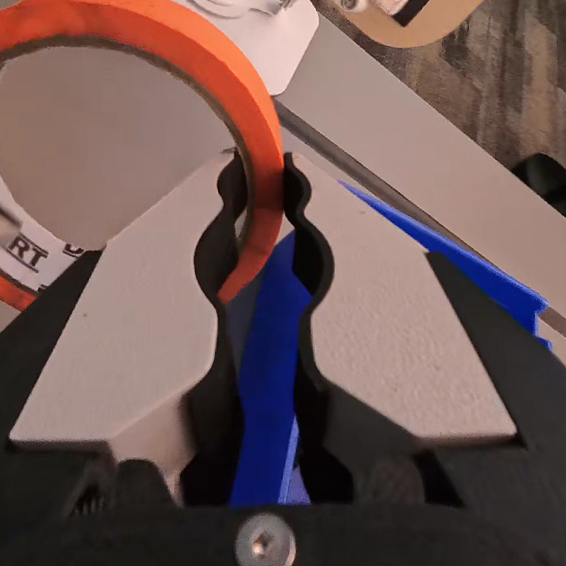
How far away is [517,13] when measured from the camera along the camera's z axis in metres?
2.545

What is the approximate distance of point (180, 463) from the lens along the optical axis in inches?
3.14

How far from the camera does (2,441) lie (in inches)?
2.66

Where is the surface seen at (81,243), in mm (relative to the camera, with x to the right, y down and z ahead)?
(-133, -30, 329)

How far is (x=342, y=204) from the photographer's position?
106 millimetres

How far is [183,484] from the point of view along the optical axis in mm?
322

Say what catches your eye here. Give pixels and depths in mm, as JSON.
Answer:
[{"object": "roll", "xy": [87, 9], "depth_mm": 99}]

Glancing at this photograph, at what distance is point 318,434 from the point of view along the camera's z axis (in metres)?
0.082

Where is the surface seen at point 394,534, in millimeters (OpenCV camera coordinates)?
(11, 24, 57)

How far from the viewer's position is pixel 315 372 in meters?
0.076

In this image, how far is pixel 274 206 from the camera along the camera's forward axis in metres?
0.131
